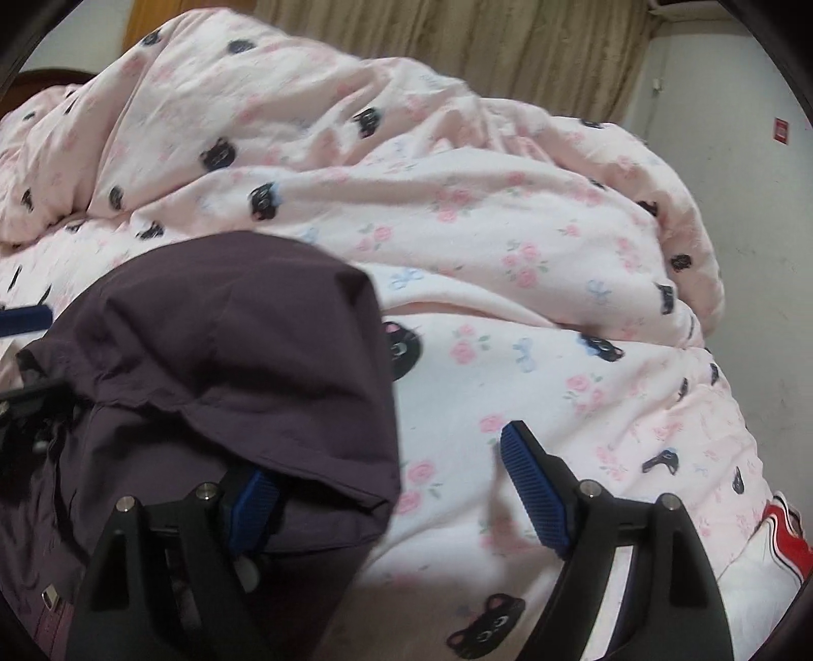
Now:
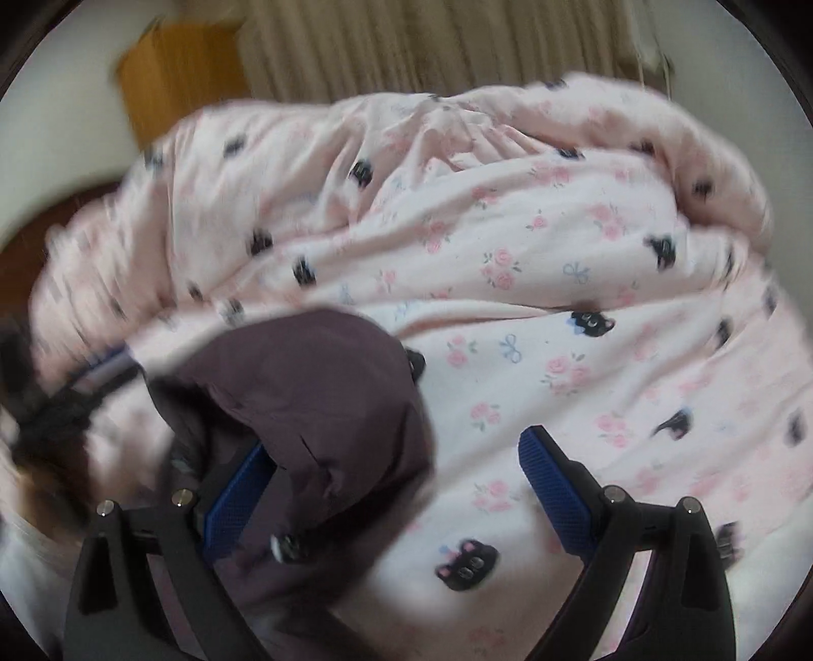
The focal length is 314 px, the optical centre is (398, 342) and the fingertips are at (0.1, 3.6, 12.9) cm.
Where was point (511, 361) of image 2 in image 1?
[523, 370]
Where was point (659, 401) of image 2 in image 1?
[640, 440]
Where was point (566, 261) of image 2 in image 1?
[591, 277]
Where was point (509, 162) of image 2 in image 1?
[548, 166]
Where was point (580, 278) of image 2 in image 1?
[599, 299]
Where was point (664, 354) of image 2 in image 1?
[651, 395]
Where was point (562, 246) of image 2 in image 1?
[589, 262]
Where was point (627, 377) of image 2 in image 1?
[622, 410]
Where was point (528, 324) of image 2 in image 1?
[540, 333]
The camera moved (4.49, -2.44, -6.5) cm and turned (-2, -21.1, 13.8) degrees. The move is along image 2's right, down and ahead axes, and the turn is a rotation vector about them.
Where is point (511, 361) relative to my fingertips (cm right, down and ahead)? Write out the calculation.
Same point in image 1: (523, 370)
Lens distortion: small
Without the rotation = (523, 370) rotated by (2, 21.1, -13.8) degrees = (690, 310)
Shift in x = 690 - 511 = 179 px
Pixels from centre = 690 - 398 = 292 px
Depth = (focal length * move right - pixels from centre * move ahead) / shift = (314 * 4.49 - 292 * (-6.5)) / 179 = (1409.86 - (-1898)) / 179 = 3307.86 / 179 = 18.5 cm
Right of the camera ~ 7.0 cm
Down from the camera ~ 1.2 cm
From the fingertips = (right, down, depth) - fingertips = (7.0, 1.2, 18.5) - (0.1, 3.6, 12.9) = (6.9, -2.4, 5.6) cm
Would closing now pinch that exact spot? no
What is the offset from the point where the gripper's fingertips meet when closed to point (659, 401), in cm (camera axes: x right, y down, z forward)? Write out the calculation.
Same point in image 1: (640, 440)
Lens distortion: too large to triangulate
Depth by eye ~ 14.5 cm
Right of the camera ~ 16.6 cm
Down from the camera ~ 3.8 cm
From the fingertips = (right, down, depth) - fingertips = (16.6, 3.8, 14.5) - (0.1, 3.6, 12.9) = (16.5, 0.2, 1.6) cm
Would closing now pinch that exact spot? no
